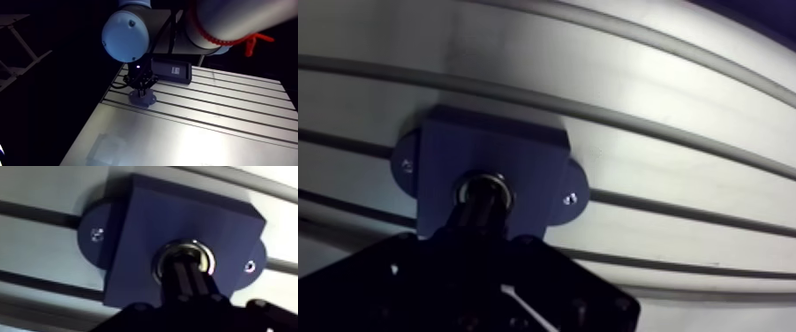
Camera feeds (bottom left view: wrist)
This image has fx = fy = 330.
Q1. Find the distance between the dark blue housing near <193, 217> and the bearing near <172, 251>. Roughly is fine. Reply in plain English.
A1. In the real scene, the dark blue housing near <193, 217> and the bearing near <172, 251> are separated by 2 centimeters, point to point.

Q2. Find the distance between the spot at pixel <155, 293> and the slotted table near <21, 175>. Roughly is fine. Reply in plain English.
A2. In the real scene, the spot at pixel <155, 293> and the slotted table near <21, 175> are separated by 10 centimeters, point to point.

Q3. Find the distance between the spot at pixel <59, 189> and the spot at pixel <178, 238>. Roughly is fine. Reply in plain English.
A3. In the real scene, the spot at pixel <59, 189> and the spot at pixel <178, 238> are separated by 7 centimeters, point to point.

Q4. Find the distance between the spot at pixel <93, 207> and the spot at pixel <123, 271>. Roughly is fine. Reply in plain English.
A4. In the real scene, the spot at pixel <93, 207> and the spot at pixel <123, 271> are separated by 4 centimeters, point to point.

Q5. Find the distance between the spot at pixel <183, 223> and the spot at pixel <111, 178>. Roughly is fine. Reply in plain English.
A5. In the real scene, the spot at pixel <183, 223> and the spot at pixel <111, 178> are separated by 5 centimeters, point to point.

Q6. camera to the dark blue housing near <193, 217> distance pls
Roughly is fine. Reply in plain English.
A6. Along the camera's viewing axis, the dark blue housing near <193, 217> is 17 centimeters out.

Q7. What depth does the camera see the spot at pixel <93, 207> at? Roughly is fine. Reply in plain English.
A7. The estimated depth of the spot at pixel <93, 207> from the camera is 18 centimeters.

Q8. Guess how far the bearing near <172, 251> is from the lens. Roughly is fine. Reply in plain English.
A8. Along the camera's viewing axis, the bearing near <172, 251> is 17 centimeters out.

